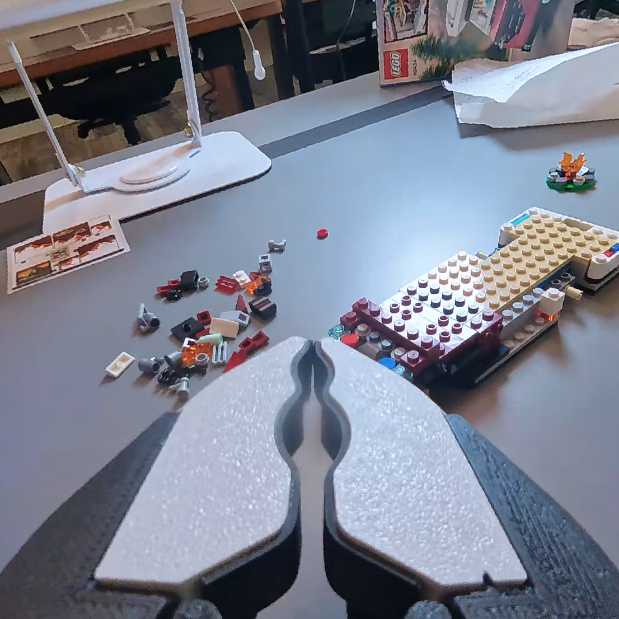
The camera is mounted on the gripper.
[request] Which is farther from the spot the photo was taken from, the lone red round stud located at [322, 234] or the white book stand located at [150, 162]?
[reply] white book stand
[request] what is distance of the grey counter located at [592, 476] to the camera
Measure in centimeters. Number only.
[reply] 16.5
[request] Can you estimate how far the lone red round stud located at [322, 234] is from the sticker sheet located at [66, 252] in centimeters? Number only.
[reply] 22.4
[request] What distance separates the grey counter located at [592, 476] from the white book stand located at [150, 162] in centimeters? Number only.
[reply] 49.9
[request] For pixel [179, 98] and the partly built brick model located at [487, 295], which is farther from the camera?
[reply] pixel [179, 98]
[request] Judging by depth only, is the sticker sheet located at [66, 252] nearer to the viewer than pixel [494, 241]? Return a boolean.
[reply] false
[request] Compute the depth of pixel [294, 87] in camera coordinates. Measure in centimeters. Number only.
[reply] 208.2
